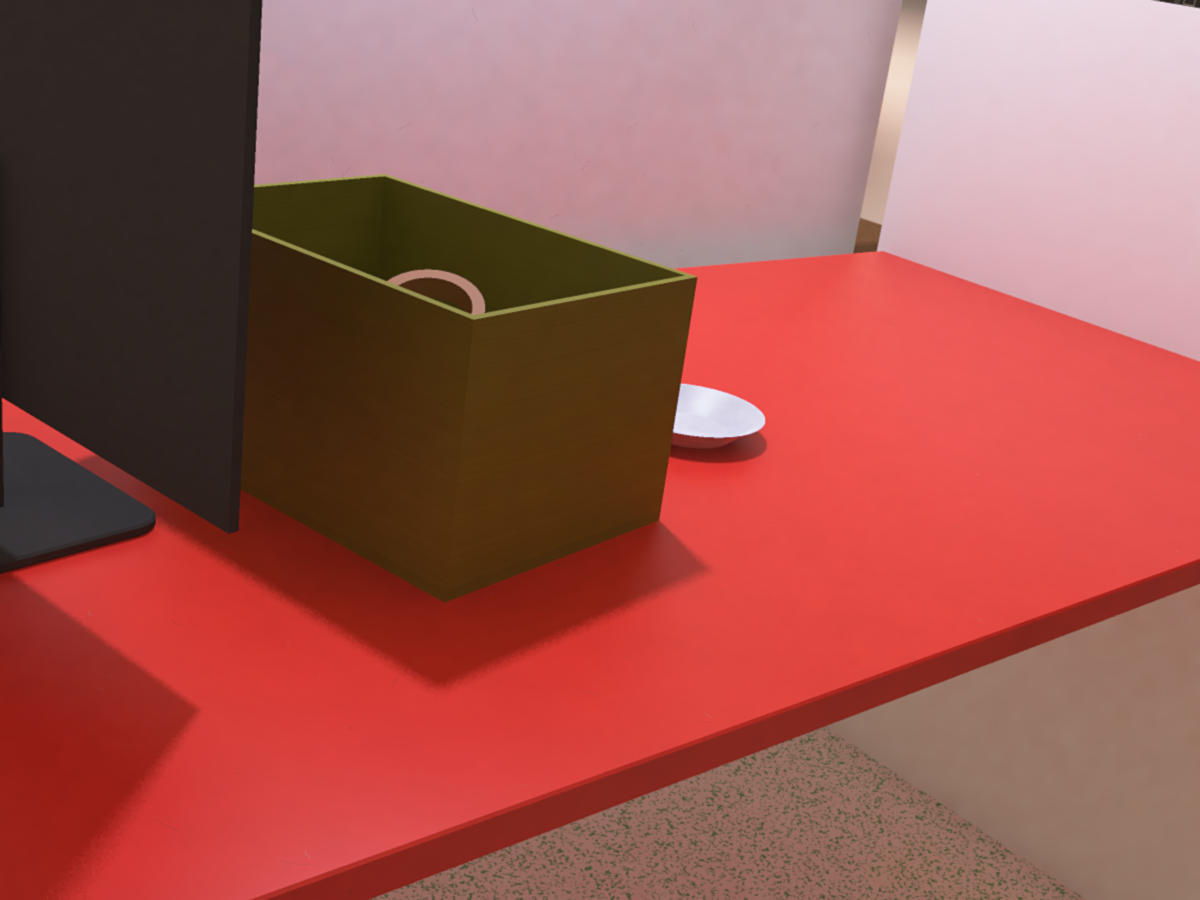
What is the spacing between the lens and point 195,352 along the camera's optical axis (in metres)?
0.93

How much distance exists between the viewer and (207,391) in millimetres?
926

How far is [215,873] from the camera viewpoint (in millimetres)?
786

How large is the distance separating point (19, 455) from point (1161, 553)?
3.325 ft

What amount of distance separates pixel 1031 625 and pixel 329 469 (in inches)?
22.76

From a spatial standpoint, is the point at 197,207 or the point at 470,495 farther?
the point at 470,495

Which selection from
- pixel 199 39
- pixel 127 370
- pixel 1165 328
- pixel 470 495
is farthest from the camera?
pixel 1165 328

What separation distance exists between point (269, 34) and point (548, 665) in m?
0.97

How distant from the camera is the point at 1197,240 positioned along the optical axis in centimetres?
201.5

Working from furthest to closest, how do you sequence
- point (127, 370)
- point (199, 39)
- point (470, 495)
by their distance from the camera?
point (470, 495) → point (127, 370) → point (199, 39)

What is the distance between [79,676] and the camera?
0.94 metres

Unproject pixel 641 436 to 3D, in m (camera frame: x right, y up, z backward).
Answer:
(0.034, 0.011, -1.229)

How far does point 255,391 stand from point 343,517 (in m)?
0.13

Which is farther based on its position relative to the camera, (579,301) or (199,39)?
(579,301)

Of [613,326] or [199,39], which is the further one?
[613,326]

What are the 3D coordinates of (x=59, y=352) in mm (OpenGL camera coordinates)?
(-377, 68, -1035)

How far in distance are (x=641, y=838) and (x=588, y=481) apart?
125.2 cm

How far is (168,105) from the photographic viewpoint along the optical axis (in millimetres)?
894

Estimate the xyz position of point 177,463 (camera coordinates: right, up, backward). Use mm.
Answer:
(-275, -9, -965)

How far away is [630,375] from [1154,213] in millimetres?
1176

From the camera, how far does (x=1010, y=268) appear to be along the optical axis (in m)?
2.25

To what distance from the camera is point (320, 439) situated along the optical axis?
3.798 feet

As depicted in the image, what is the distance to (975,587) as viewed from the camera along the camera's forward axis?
124.9 cm
